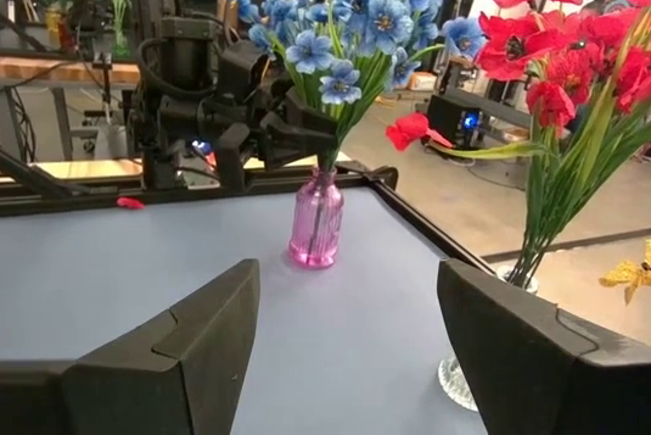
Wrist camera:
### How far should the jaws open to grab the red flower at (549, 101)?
0.7 inches

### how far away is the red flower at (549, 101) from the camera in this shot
7.6 inches

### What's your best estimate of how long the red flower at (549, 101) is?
0.9 inches

